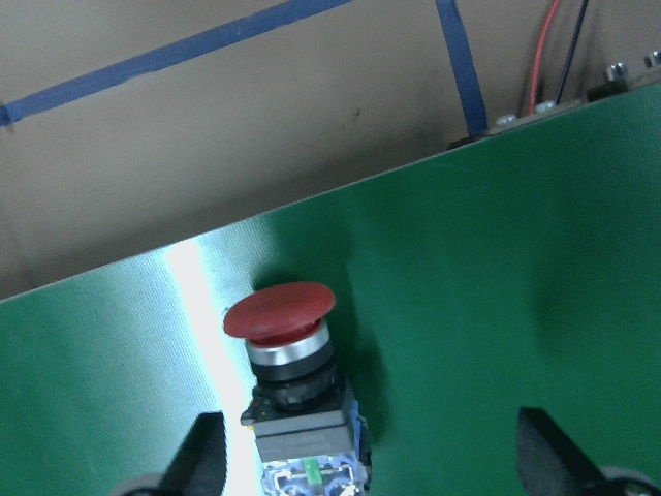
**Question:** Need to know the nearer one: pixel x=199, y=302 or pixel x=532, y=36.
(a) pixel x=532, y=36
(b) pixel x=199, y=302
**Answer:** b

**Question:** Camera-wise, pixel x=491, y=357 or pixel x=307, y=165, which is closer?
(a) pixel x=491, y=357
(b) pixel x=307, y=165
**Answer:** a

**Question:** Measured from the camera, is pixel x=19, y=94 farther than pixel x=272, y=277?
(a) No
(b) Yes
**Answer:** b

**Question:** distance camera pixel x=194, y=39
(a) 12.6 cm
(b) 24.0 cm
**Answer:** b

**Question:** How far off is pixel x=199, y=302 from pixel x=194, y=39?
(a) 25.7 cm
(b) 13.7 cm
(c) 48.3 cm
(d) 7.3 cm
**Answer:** b

